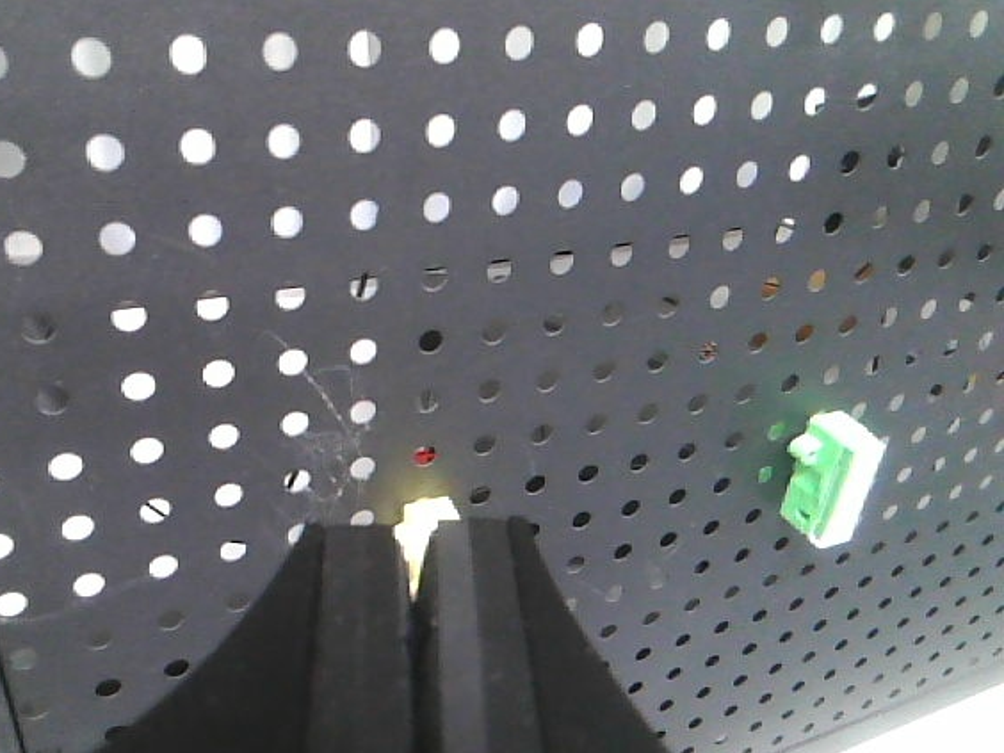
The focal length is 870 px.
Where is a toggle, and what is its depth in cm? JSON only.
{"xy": [826, 474], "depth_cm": 24.7}
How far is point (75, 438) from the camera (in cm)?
17.5
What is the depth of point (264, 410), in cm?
18.8
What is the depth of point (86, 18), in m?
0.143
